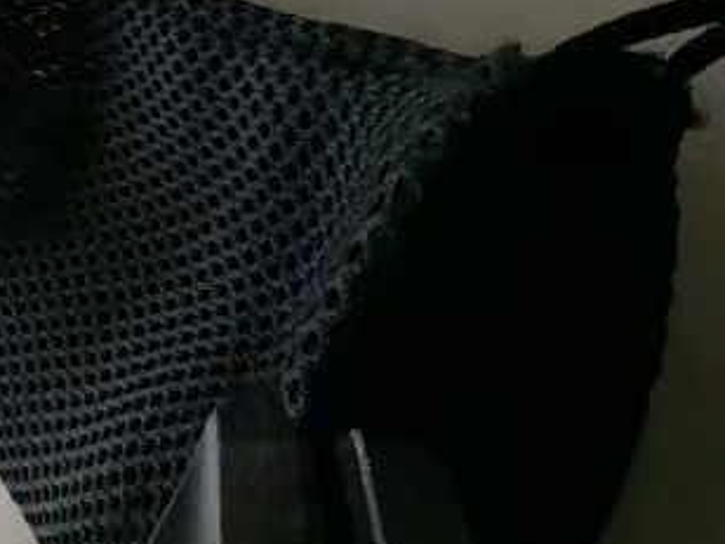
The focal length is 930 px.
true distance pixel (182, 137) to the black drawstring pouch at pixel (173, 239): 2 cm
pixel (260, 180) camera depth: 14 cm
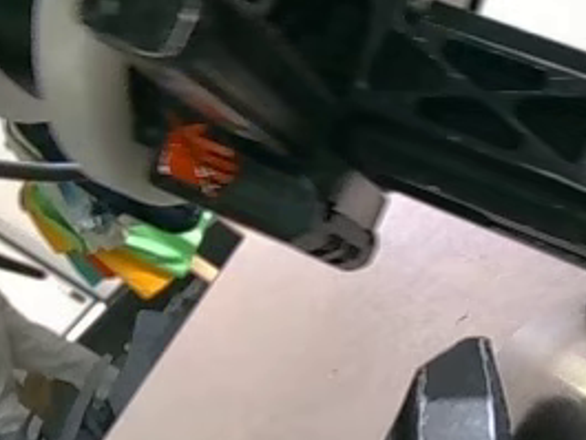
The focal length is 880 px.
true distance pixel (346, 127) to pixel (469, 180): 2 cm
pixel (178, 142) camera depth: 14 cm
